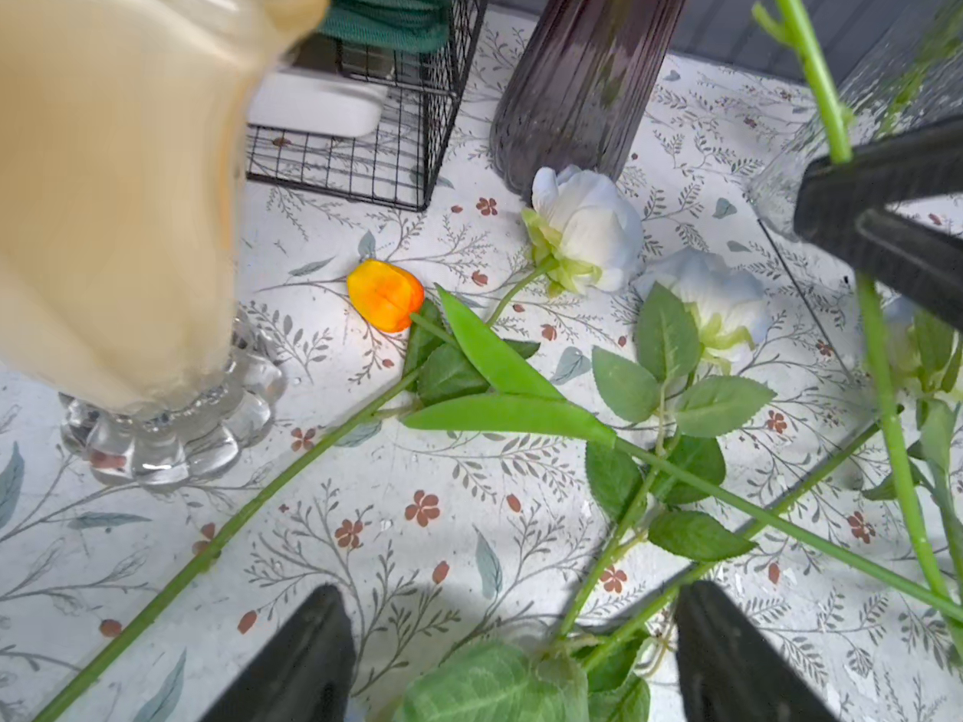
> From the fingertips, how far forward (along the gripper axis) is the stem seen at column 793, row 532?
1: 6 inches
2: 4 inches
1
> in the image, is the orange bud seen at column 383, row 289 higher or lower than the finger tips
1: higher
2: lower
1
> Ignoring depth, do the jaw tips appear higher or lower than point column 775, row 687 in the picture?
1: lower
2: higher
2
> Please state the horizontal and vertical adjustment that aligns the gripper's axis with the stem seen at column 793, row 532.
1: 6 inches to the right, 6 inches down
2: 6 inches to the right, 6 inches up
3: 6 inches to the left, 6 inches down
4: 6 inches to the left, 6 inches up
1
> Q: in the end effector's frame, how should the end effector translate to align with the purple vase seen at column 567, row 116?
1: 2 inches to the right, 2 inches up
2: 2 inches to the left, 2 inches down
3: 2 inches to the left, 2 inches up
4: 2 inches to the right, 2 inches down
1
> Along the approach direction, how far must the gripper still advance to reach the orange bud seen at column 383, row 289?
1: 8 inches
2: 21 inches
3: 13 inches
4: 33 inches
1
